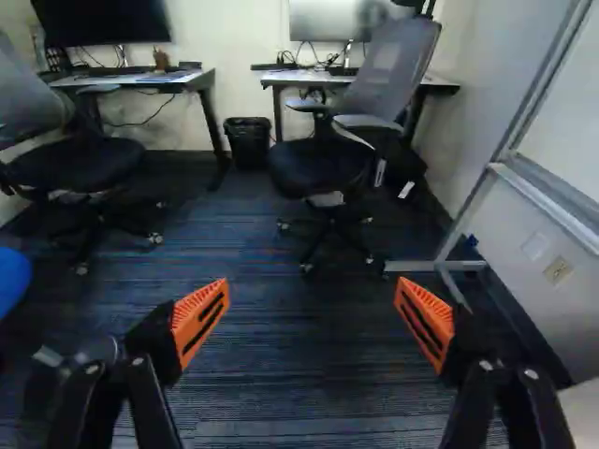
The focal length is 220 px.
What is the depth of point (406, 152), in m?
1.73
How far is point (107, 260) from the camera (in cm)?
123.3
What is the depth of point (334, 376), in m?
0.86
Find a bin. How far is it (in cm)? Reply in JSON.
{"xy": [248, 133], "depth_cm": 180.5}
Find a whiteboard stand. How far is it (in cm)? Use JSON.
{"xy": [440, 266], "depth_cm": 112.8}
